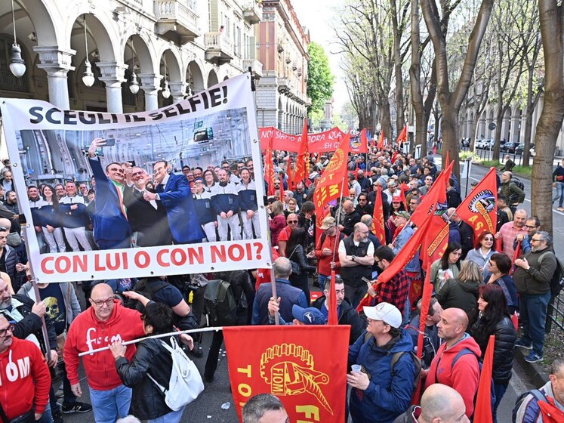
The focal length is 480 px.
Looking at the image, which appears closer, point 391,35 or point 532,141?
point 391,35

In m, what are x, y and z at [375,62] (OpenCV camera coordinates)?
(6.04, -9.61, 31.10)

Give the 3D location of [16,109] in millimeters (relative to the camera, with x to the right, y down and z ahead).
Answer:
(-1927, -742, 3564)

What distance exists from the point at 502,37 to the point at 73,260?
85.6ft

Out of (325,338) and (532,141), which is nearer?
(325,338)

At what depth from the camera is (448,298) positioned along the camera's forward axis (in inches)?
195

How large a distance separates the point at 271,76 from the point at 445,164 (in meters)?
43.7

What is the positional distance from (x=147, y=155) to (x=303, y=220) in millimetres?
5202

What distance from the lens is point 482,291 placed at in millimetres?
4143

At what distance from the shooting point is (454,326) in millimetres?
3405

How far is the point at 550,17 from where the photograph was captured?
736 cm

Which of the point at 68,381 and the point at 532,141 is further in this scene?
the point at 532,141

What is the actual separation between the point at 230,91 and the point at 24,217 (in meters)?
1.76

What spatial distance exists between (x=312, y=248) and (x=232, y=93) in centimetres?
623

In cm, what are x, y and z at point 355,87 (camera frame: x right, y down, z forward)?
(953, -1588, 6213)

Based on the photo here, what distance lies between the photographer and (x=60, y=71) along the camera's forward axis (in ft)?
49.8

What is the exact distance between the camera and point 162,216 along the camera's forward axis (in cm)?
373

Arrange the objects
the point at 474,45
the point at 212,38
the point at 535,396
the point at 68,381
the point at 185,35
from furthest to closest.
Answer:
the point at 212,38
the point at 185,35
the point at 474,45
the point at 68,381
the point at 535,396

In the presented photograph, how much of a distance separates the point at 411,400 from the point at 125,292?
252 centimetres

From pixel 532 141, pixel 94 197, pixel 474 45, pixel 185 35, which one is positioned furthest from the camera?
pixel 532 141

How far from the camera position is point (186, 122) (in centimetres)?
368

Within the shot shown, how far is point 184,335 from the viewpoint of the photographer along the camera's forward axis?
3.76 metres

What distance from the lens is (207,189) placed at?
3663mm
